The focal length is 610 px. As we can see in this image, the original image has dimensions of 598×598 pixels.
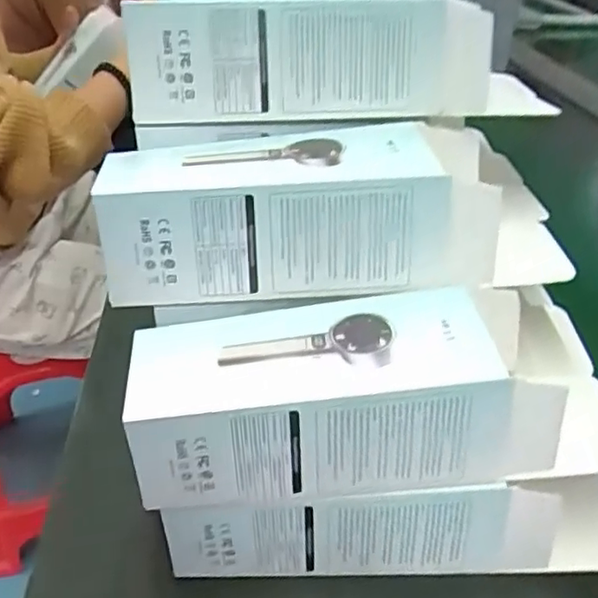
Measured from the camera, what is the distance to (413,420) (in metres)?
0.263

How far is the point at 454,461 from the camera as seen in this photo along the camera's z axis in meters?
0.276

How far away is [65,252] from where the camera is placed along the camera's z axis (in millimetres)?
890

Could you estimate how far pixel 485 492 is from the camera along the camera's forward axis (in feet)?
0.935

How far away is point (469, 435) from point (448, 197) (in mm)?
110

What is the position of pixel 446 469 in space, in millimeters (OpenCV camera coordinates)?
(67, 77, 278)

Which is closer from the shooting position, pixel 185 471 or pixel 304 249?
pixel 185 471

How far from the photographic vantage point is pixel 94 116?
691 millimetres

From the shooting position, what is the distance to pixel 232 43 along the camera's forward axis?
316mm

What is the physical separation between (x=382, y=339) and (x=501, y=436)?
6.9 centimetres

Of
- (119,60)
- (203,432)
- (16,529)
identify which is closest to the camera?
(203,432)

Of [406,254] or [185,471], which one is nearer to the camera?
[185,471]

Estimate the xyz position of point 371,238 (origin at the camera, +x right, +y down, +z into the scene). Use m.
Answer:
(0.035, -0.029, 0.291)

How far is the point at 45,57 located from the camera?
0.970 m

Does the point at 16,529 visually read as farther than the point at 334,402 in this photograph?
Yes

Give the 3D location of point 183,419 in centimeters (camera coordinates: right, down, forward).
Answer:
(-4.6, 4.8, 24.4)

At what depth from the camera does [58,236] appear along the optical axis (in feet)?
3.053

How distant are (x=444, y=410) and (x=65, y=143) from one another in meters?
0.561

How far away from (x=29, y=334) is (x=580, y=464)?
73.5cm

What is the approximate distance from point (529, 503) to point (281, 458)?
0.123 metres

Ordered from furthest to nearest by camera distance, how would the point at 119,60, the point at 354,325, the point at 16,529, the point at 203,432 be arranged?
the point at 16,529
the point at 119,60
the point at 354,325
the point at 203,432

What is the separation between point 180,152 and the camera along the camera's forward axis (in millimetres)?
318

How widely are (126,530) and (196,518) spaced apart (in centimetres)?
8.5
